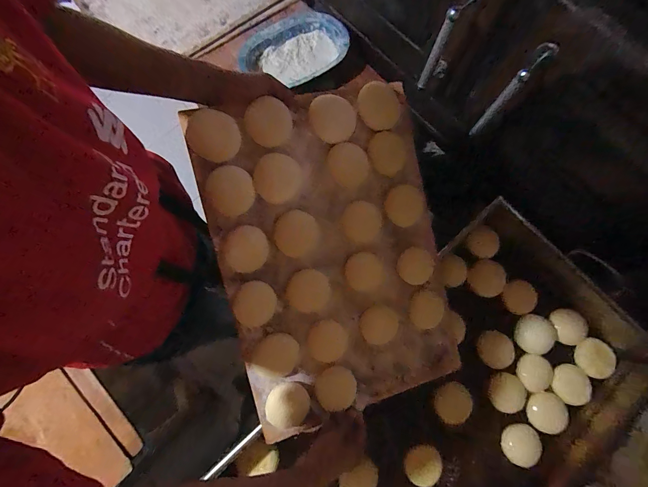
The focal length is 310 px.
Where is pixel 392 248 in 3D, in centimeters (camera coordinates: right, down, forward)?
(13.7, 1.0, 61.8)

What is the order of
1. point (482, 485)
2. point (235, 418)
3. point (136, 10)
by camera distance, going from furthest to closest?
1. point (235, 418)
2. point (136, 10)
3. point (482, 485)

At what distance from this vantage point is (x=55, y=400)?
64.5 centimetres

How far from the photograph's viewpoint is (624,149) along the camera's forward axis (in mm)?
677

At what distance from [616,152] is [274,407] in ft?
2.976

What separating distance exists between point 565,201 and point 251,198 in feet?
2.752

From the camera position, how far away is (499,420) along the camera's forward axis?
2.226 feet

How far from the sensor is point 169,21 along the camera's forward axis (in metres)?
1.029

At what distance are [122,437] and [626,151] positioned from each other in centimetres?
124.5

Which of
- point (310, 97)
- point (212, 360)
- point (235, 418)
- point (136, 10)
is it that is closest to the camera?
point (310, 97)

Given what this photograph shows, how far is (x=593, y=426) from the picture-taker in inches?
25.33

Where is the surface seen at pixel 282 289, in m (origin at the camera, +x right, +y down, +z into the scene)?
(-0.075, 0.085, 0.567)

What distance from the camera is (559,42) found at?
0.583 meters

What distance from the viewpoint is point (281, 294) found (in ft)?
1.858

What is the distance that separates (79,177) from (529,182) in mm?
1011

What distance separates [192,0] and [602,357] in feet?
5.138

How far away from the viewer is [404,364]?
628 mm

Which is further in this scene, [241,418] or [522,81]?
[241,418]

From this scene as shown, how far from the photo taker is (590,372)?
70.2cm

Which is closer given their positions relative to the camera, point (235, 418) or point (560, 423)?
point (560, 423)

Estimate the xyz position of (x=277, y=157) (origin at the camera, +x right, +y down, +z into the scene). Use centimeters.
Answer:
(-8.4, -15.4, 55.5)

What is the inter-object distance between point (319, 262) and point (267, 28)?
2.835 feet

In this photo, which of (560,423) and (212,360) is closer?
(560,423)
